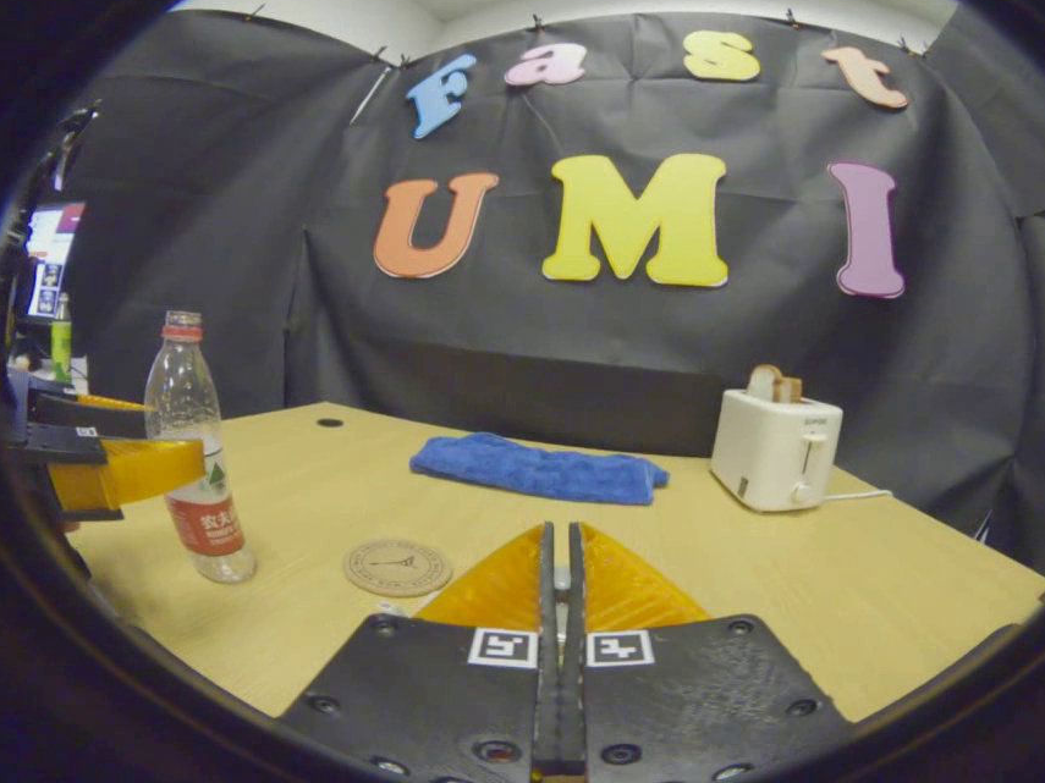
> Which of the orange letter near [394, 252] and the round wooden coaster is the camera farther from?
It's the orange letter.
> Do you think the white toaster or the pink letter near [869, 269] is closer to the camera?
The white toaster is nearer.
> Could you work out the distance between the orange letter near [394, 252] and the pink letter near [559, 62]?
My estimate is 74.7 centimetres.
